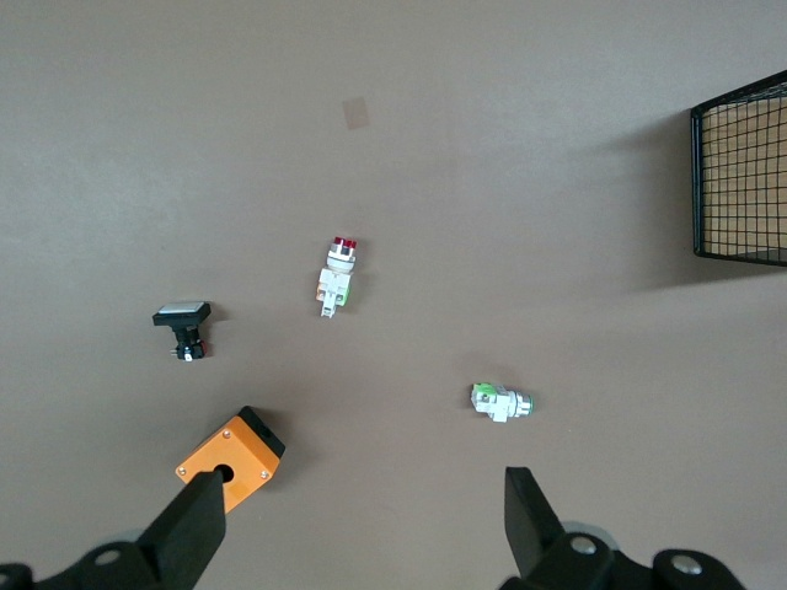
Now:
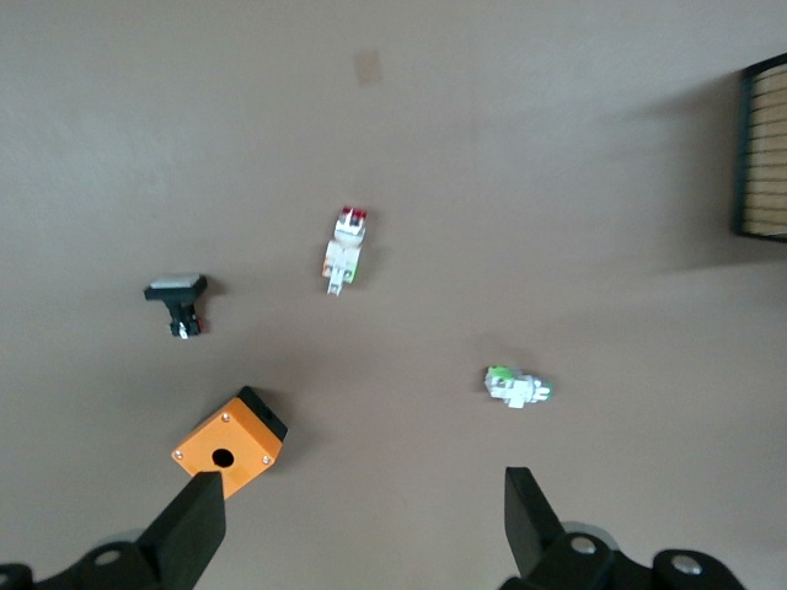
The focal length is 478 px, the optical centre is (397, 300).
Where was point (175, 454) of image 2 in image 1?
[178, 470]
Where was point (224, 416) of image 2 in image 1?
[225, 432]
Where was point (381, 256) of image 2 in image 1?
[371, 281]
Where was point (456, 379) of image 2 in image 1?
[444, 396]
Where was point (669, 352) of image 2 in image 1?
[644, 367]
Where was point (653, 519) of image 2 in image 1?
[641, 533]
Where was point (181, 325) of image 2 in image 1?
[186, 348]
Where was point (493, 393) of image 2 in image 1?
[478, 408]
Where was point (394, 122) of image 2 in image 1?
[380, 160]
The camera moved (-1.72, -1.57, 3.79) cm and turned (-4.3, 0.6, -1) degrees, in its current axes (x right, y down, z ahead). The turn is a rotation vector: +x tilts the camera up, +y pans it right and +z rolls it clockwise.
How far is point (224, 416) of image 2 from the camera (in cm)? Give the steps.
In image 1: (225, 432)
Lens distortion: small
Corrected for the turn = (225, 432) rotated by (4.3, -0.6, 1) degrees = (220, 392)
Disparity in y = 392 - 416 = -24 px
Pixels from centre = 392 - 300 = 92 px
Depth = (focal length × move down - pixels from centre × move ahead) / disparity = (478 × (-1.57) - 92 × 3.79) / (-24) = (-750.46 - 348.68) / (-24) = -1099.14 / (-24) = 45.8 cm
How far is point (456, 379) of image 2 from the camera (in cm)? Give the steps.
In image 1: (444, 396)
Lens distortion: small
Corrected for the turn = (444, 396) rotated by (4.3, -0.6, 1) degrees = (437, 360)
Disparity in x = 437 - 456 = -19 px
Pixels from centre = 437 - 397 = 40 px
Depth = (focal length × move right - pixels from centre × move ahead) / disparity = (478 × (-1.72) - 40 × 3.79) / (-19) = (-822.16 - 151.6) / (-19) = -973.76 / (-19) = 51.3 cm
